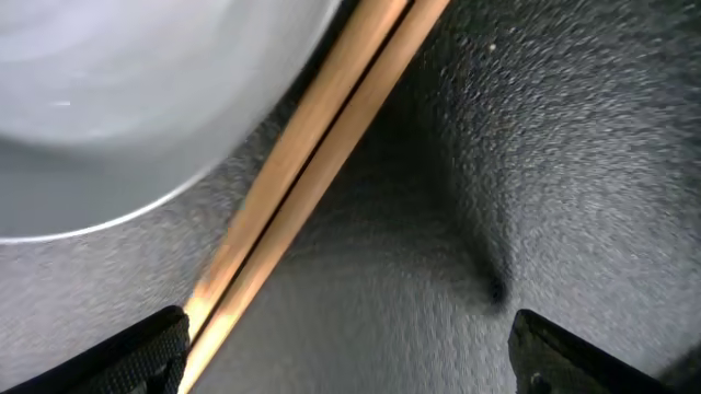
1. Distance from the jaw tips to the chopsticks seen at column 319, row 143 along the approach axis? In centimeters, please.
1.1 centimeters.
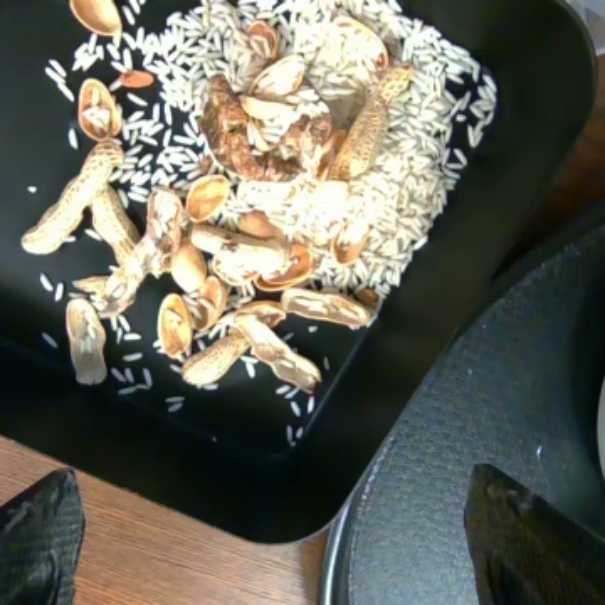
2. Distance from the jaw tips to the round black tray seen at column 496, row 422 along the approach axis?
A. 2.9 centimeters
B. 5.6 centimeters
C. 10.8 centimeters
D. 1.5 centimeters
C
